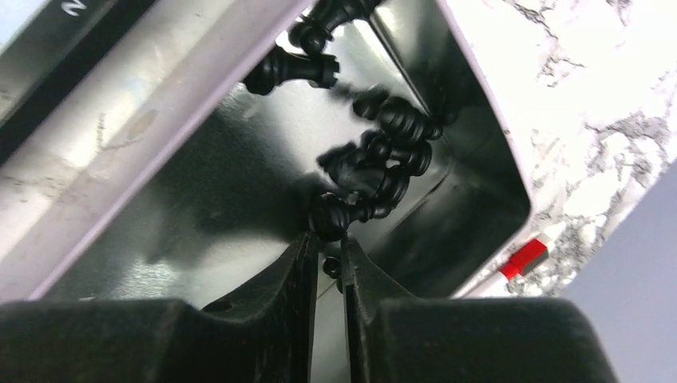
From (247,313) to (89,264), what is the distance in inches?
3.44

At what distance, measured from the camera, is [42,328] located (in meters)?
0.032

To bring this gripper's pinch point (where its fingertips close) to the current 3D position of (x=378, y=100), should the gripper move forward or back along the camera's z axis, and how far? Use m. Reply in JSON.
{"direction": "back", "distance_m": 0.019}

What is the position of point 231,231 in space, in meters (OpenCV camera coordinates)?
(-0.043, 0.015, 0.136)

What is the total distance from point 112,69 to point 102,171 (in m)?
0.031

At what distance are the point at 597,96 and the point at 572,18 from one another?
5.7 cm

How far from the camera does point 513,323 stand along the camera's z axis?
0.032 metres

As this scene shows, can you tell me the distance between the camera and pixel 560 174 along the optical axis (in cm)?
21.3

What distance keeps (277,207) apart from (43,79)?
8.1 cm

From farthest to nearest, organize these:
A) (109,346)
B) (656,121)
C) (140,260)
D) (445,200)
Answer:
(656,121) → (445,200) → (140,260) → (109,346)

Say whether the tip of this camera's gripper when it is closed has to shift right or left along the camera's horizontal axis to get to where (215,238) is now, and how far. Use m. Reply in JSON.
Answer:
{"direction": "left", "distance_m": 0.043}

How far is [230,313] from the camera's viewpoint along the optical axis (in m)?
0.067

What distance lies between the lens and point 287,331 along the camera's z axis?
0.073m

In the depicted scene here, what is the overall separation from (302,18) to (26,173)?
0.303ft

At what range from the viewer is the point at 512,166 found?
4.47 inches

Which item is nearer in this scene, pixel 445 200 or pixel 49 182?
pixel 49 182

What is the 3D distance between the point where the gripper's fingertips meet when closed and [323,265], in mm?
15

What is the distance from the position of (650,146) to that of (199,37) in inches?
11.62

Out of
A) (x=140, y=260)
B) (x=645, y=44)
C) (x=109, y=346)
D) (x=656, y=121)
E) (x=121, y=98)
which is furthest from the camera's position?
(x=656, y=121)

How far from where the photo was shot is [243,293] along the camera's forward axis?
0.266ft

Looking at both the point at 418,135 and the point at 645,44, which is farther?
the point at 645,44

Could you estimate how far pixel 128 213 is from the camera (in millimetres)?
115

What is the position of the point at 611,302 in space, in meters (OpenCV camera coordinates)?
(0.241, 0.096, 0.303)

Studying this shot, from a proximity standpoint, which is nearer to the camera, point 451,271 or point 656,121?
point 451,271

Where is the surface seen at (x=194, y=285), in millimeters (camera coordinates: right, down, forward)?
(-59, 37, 141)

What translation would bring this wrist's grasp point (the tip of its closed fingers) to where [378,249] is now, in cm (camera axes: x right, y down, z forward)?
(2.4, 0.8, 1.8)

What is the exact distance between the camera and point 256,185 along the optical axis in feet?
0.427
